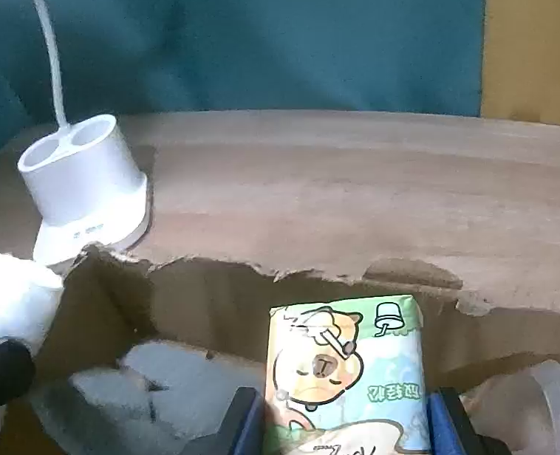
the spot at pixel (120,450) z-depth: 5.7 inches
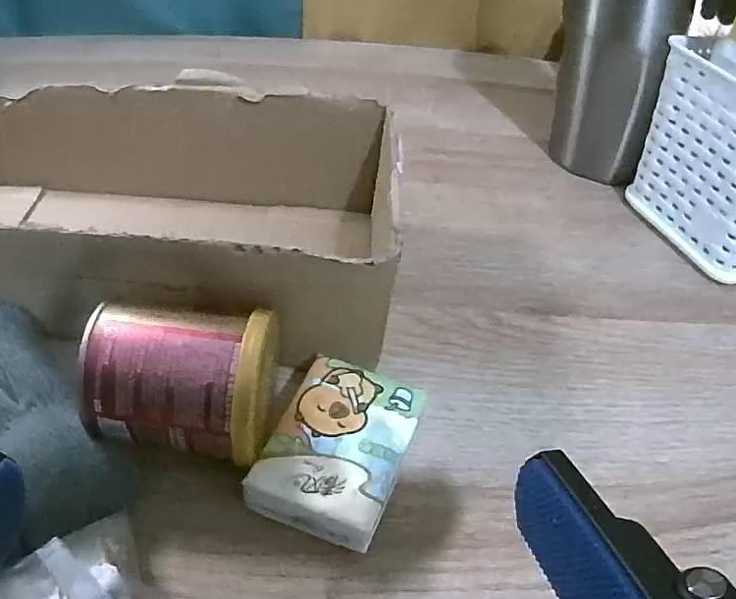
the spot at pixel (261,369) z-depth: 7.7 inches
